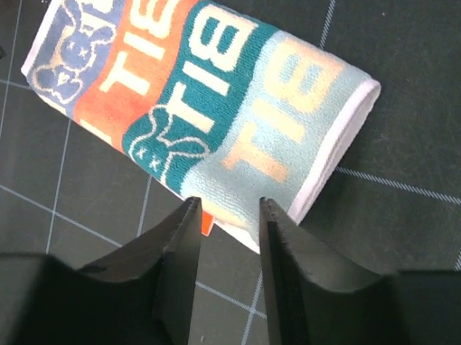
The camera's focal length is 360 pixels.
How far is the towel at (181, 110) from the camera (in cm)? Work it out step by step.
Real size ~ 11.6 cm
Endpoints: (151, 174), (231, 10)
Apparent size = sqrt((231 - 151)**2 + (174 - 10)**2) = 182 px
Distance = focal length * real size / apparent size = 360 * 11.6 / 182 = 22.9 cm
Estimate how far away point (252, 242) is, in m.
0.208
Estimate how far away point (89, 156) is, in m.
0.313
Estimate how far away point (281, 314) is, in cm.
8.4
